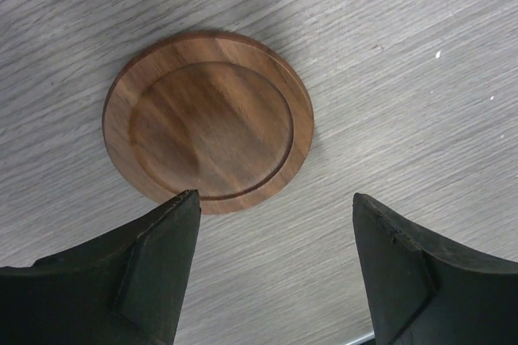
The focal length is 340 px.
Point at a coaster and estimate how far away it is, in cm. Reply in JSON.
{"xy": [207, 121], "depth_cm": 14.7}
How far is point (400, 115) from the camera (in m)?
0.171
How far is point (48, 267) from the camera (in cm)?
6.7
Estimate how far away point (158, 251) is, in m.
0.099
